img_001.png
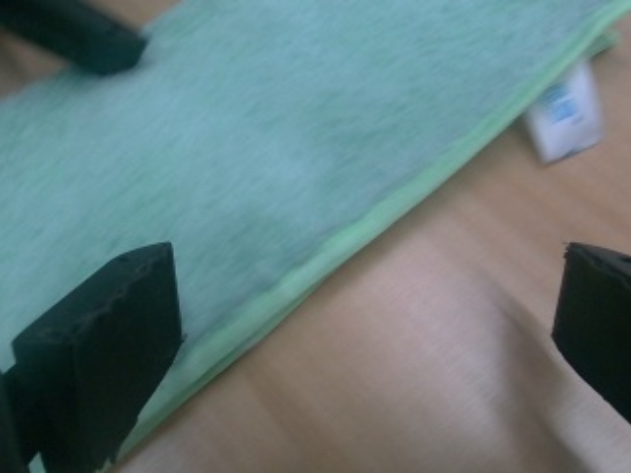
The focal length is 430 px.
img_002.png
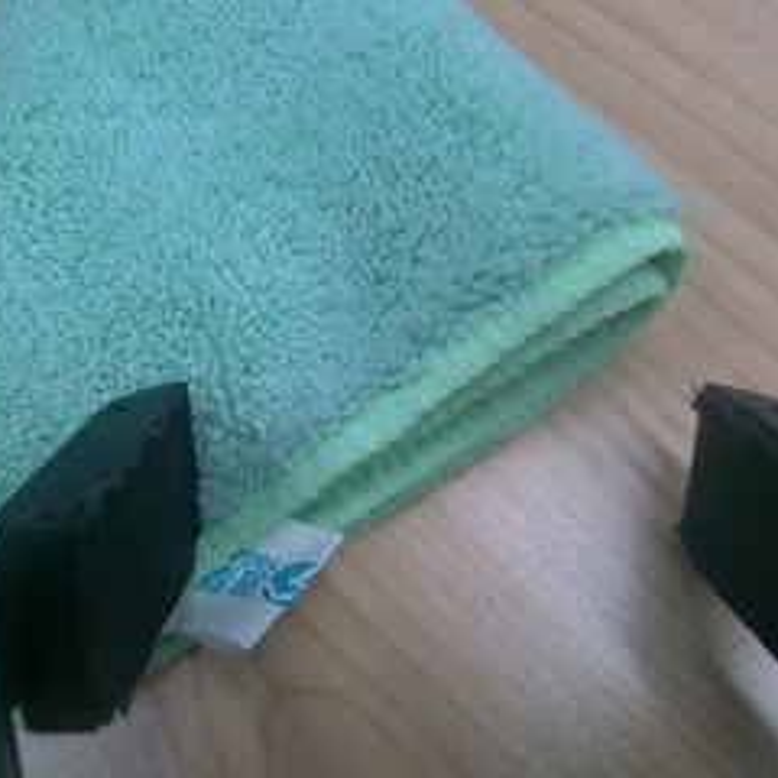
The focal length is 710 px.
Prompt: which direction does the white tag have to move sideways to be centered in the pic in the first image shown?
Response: Left

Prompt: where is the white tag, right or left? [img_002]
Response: Left

